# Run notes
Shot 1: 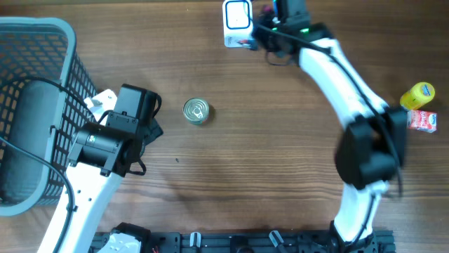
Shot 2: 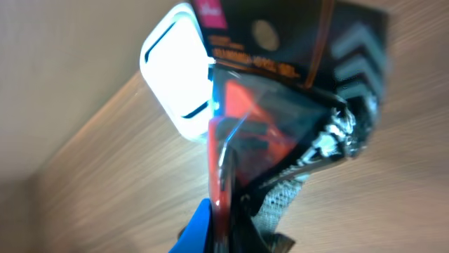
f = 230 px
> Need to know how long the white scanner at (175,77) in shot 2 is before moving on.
127 mm
